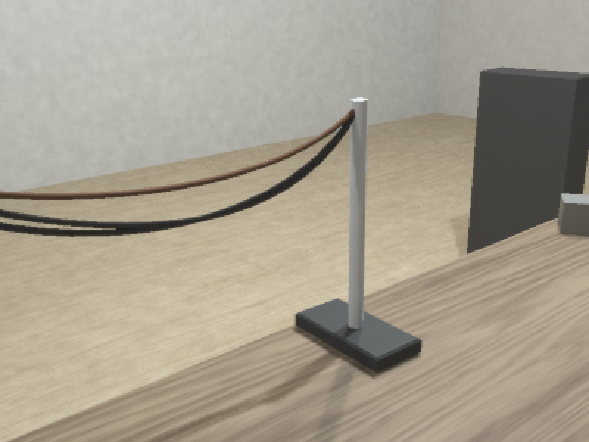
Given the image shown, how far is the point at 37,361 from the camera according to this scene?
1797 millimetres

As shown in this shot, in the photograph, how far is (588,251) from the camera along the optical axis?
0.798m

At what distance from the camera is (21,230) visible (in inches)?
15.13

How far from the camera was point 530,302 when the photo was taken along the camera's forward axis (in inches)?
26.42

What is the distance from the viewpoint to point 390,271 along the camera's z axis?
7.746ft

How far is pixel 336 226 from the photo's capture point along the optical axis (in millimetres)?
2825

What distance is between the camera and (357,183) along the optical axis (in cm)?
54.8
